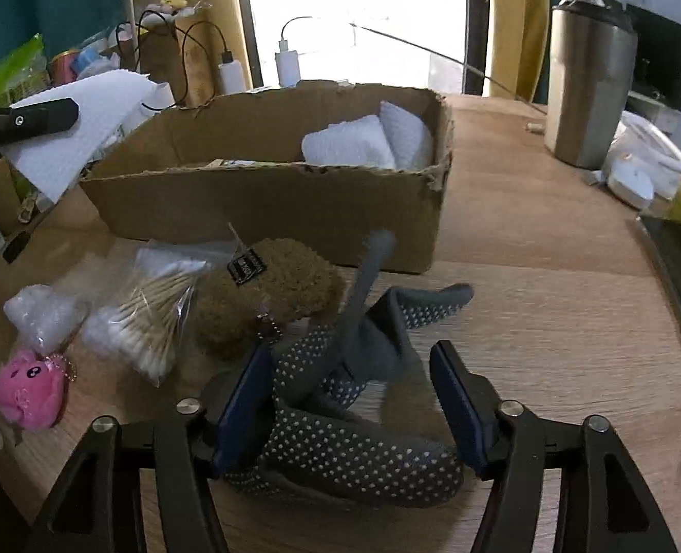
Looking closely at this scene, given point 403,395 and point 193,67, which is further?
point 193,67

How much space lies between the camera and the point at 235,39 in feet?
1.47

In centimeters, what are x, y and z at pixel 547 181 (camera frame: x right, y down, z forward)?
(17.8, -8.0, 22.2)

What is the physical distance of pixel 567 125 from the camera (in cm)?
21.5

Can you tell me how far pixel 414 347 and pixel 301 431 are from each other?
2.66 inches

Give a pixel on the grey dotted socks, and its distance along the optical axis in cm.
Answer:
[354, 434], 9.5 cm

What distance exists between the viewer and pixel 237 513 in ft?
0.32

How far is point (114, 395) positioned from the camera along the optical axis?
0.444 ft

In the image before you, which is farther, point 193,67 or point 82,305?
point 193,67

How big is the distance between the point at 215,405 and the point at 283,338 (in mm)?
70

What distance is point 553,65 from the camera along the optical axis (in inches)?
7.75

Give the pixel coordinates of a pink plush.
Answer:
(30, 388)

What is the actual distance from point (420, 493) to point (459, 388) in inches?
1.43

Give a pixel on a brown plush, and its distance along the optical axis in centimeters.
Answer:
[266,296], 13.8 centimeters

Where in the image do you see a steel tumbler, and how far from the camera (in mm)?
(590, 90), 173 mm

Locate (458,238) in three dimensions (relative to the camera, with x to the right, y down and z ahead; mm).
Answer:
(73, -23, 187)

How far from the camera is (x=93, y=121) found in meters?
0.13

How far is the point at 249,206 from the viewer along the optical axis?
0.15 m

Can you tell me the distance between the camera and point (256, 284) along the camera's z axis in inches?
5.53

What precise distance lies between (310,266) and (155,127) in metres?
0.24

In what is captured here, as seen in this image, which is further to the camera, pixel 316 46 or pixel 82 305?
pixel 316 46
